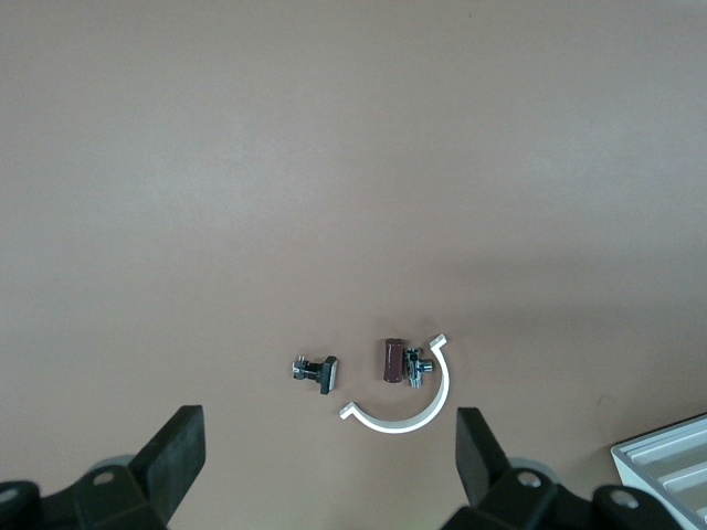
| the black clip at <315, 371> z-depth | 65 centimeters |
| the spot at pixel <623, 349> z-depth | 65 centimeters |
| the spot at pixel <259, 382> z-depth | 67 centimeters |
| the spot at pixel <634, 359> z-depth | 66 centimeters |
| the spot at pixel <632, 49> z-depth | 60 centimeters |
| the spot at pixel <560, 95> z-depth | 61 centimeters |
